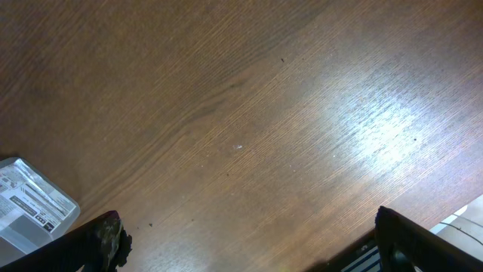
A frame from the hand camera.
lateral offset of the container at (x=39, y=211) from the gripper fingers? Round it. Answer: Left 9 inches
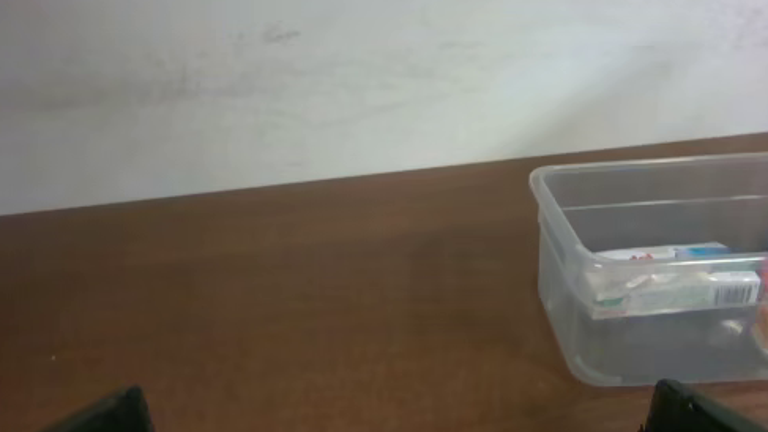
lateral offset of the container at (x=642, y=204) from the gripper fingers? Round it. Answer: Right 7 inches
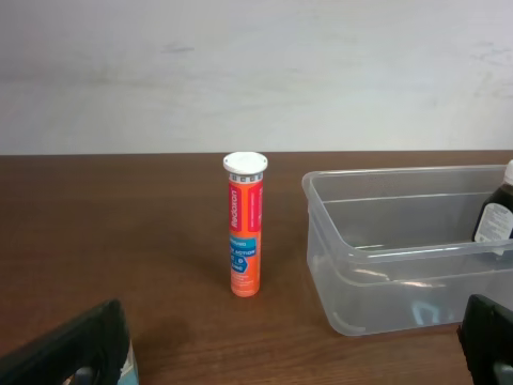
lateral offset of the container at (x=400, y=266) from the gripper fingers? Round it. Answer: Right 3 inches
